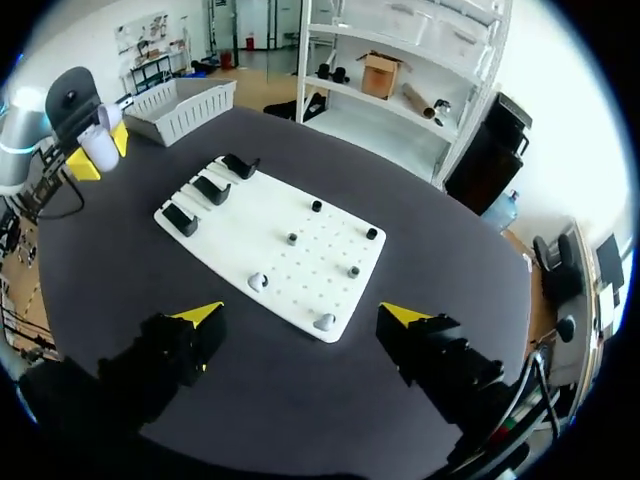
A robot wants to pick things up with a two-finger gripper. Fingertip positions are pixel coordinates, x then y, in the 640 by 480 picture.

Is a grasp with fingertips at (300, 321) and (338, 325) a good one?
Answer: Yes

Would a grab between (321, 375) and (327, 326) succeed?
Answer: No

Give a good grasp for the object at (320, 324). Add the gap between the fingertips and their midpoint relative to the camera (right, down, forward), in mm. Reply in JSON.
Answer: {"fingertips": [[308, 313], [333, 339]], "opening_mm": 36, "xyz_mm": [14, 91, 193]}

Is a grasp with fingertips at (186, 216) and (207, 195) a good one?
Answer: No

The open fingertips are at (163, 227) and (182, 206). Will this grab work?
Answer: Yes

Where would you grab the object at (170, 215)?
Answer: [[172, 236], [193, 213]]

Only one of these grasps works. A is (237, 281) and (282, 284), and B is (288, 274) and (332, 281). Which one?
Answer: A

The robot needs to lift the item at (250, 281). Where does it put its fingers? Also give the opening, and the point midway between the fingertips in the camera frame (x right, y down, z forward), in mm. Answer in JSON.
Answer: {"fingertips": [[242, 287], [275, 290]], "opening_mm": 35, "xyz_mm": [-50, 58, 208]}

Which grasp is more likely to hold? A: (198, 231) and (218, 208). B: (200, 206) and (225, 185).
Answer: B

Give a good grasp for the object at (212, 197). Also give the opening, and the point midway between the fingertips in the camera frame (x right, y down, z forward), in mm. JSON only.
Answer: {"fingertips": [[202, 205], [223, 186]], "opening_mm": 42, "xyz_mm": [-130, -52, 271]}

